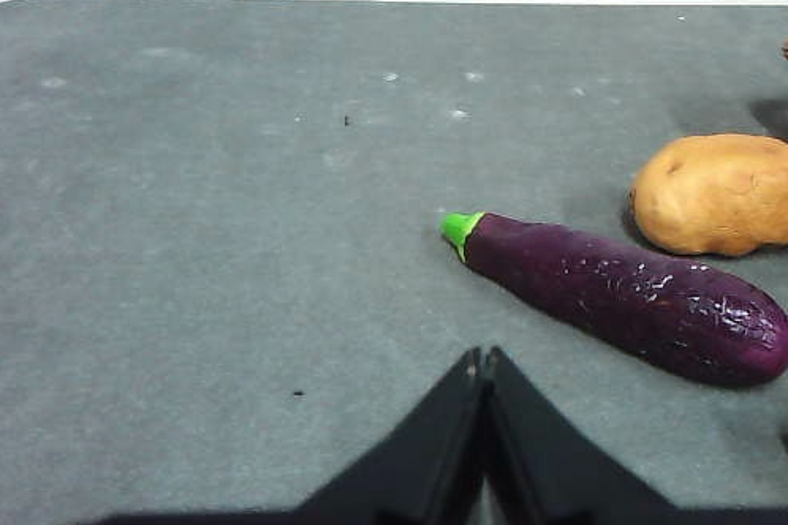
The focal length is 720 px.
closer to gripper tips (the eggplant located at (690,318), the potato) = eggplant
